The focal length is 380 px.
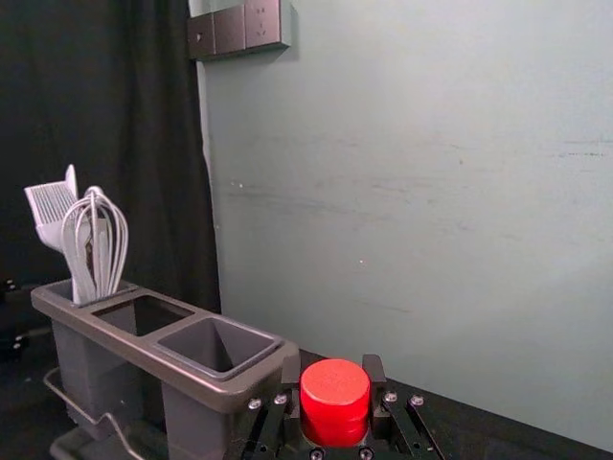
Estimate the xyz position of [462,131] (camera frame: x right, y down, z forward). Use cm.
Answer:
(26.4, -16.7, 63.3)

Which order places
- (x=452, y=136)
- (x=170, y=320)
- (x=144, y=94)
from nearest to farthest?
(x=170, y=320) → (x=452, y=136) → (x=144, y=94)

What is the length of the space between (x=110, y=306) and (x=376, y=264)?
1.877ft

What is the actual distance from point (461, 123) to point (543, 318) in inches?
14.00

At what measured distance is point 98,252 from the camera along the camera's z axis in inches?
11.94

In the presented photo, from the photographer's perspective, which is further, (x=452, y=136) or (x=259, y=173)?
(x=259, y=173)

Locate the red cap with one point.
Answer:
(334,397)

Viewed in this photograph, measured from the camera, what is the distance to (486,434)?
0.37 m

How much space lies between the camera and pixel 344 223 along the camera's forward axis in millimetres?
790

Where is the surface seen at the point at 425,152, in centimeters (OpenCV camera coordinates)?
(21.4, -13.9, 67.2)

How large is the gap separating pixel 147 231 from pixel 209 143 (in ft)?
0.87

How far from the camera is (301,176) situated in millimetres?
823

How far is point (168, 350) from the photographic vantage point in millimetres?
213

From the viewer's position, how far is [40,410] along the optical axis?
398 mm

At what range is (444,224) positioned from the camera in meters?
0.68

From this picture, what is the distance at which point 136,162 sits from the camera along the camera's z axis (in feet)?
2.85

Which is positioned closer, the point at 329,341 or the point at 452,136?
the point at 452,136

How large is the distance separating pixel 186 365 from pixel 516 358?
2.151 ft
